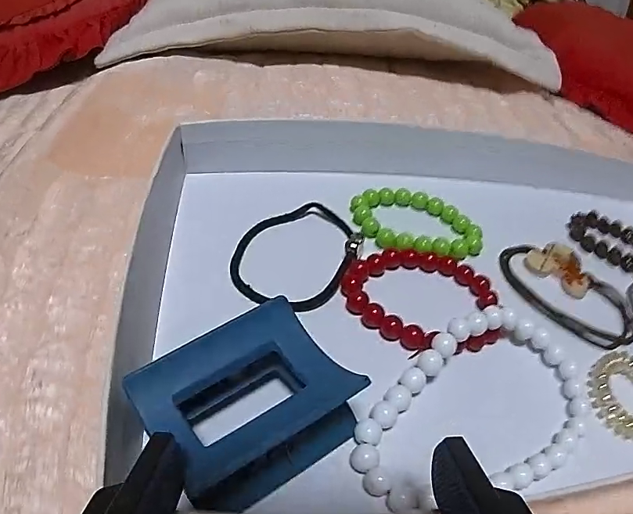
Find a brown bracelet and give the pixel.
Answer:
(626,244)

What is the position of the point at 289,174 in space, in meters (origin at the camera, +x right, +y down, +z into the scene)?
(-0.016, -0.049, 0.279)

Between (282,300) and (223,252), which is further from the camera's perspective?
(223,252)

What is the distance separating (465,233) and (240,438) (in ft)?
0.535

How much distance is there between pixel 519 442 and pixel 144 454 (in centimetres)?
13.5

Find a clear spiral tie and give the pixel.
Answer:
(626,393)

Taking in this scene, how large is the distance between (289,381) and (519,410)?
0.301ft

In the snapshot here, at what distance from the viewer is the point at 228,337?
15.2cm

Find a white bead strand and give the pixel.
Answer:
(467, 406)

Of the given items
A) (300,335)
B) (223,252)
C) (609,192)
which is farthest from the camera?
(609,192)

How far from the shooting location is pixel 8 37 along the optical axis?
0.354 m

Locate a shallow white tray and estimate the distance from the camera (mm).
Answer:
[415, 144], 279 mm

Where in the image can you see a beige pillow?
(312, 5)

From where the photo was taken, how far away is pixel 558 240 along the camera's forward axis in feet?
0.842

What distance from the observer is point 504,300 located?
0.214 meters

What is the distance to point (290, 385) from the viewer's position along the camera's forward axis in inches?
6.39

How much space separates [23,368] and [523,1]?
43.91 inches

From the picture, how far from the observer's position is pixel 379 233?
0.758 feet

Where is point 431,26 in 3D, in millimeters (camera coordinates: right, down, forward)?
(101, -208, 388)

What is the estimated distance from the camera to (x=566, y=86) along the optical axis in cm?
46.0

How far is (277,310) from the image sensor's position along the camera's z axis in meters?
0.162

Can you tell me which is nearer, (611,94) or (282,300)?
(282,300)
